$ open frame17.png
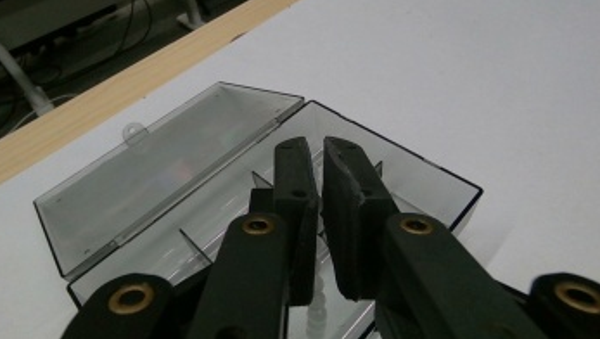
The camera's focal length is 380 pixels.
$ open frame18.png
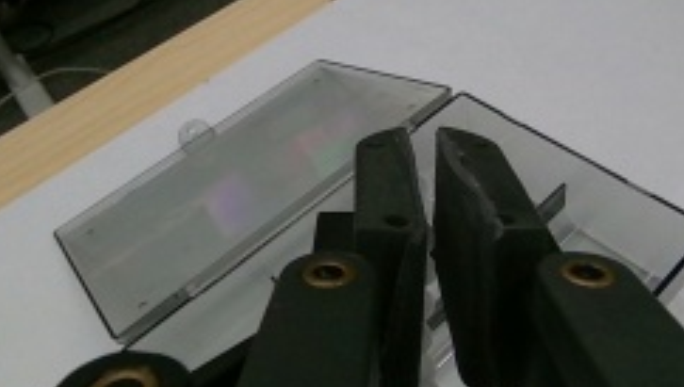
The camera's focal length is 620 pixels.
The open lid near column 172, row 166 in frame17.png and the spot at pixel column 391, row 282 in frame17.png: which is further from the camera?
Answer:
The open lid near column 172, row 166 in frame17.png.
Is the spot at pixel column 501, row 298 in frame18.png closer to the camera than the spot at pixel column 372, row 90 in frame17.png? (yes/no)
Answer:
Yes.
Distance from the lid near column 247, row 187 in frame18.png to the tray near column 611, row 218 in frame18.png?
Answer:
7.1in.
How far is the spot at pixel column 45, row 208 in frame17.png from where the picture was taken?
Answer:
10.6in.
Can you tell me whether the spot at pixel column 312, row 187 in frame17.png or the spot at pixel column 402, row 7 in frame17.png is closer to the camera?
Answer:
The spot at pixel column 312, row 187 in frame17.png.
